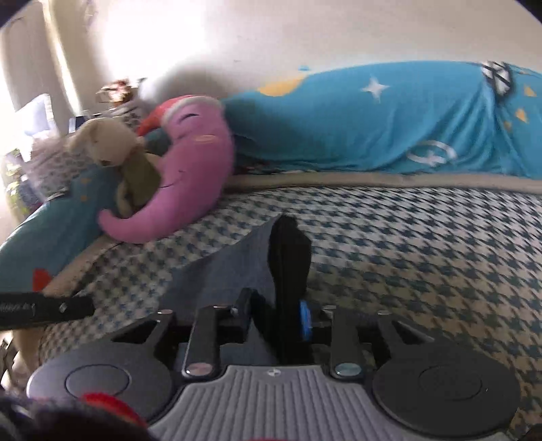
Is point (328, 47) nearer the camera than point (339, 353) is? no
From the camera's point of view, which is nearer: point (408, 307) or point (342, 150)? Use a full sentence. Comparing point (408, 307) with point (342, 150), the nearer to the camera is point (408, 307).
Can you tell how far point (412, 113) is from the camera (centimetres)? Use a full sentence. The distance between the camera and point (412, 113) comes out to 29.6 centimeters.
What is the distance between the camera and point (276, 110) (centimetres)? Use a full sentence. The camera is separated from point (276, 110) by 43.6 centimeters.
